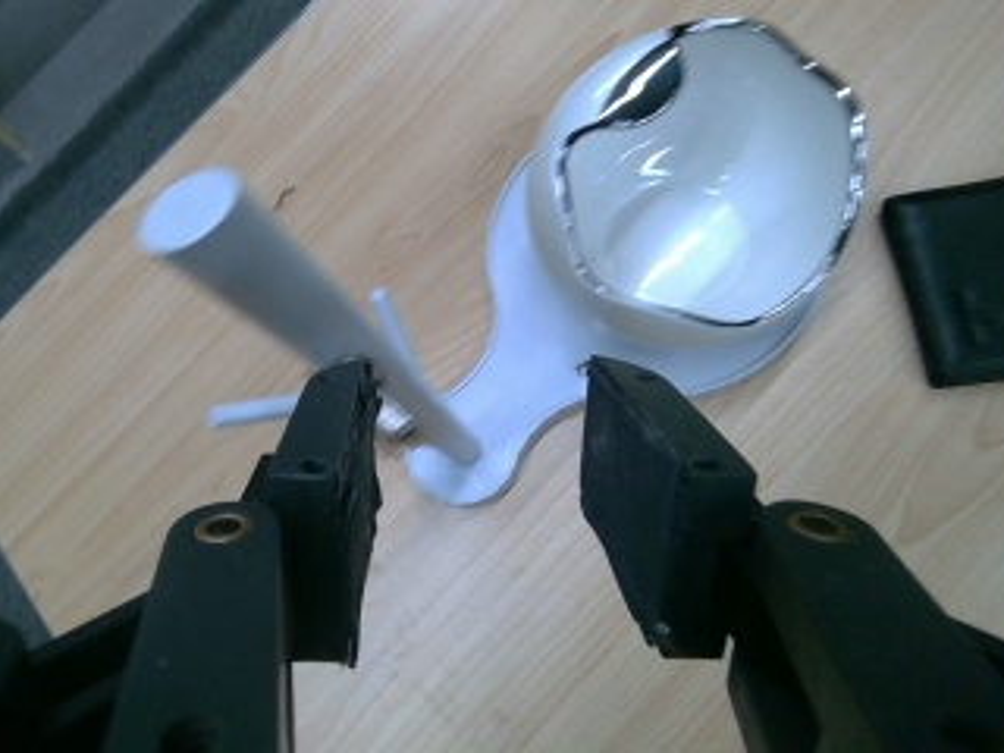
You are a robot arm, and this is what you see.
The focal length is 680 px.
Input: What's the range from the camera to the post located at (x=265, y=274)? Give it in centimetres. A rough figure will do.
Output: 14 centimetres
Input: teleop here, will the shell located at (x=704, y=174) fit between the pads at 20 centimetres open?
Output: yes
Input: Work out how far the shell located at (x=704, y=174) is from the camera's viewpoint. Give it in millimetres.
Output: 341 millimetres
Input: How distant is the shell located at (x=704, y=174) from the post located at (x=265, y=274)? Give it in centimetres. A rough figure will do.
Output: 28 centimetres
